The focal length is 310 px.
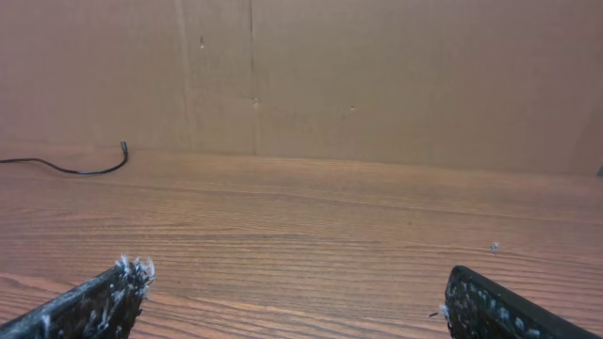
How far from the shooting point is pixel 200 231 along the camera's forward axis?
16.47 inches

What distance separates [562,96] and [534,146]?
96 millimetres

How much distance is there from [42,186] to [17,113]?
1.027ft

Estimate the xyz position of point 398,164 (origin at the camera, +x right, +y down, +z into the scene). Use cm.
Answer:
(20.1, -0.8, 61.9)

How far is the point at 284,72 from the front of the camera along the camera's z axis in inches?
22.96

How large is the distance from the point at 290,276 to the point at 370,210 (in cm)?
18.0

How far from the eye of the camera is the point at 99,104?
0.661m

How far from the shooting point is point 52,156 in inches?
25.32

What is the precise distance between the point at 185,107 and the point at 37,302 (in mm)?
424

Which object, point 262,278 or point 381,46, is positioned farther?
point 381,46

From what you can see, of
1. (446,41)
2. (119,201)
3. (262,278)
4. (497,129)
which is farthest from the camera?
(497,129)

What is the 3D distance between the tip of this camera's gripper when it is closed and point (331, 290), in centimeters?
25.3

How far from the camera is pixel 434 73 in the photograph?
21.55 inches

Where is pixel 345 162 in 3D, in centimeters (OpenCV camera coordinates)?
(9.5, -1.2, 62.7)

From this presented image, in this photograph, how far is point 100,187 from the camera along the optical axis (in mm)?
523

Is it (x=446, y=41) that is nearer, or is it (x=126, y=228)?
(x=126, y=228)

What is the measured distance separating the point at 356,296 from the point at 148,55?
583 millimetres

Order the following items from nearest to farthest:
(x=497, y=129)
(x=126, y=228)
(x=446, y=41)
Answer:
(x=126, y=228), (x=446, y=41), (x=497, y=129)

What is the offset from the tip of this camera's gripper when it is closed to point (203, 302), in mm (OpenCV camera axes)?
(-97, 103, 217)

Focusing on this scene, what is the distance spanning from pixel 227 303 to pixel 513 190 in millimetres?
504

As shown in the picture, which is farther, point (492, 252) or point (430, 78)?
point (430, 78)

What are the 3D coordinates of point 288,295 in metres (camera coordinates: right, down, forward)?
(-0.011, 0.133, 0.321)

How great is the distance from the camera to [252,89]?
1.985ft

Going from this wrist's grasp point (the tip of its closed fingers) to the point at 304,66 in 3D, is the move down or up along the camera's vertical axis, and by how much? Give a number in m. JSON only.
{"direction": "up", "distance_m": 0.226}

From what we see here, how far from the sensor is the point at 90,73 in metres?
0.636

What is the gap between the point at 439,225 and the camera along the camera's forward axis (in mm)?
433

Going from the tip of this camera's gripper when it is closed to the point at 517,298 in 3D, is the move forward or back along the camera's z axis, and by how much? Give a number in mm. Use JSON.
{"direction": "back", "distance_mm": 25}
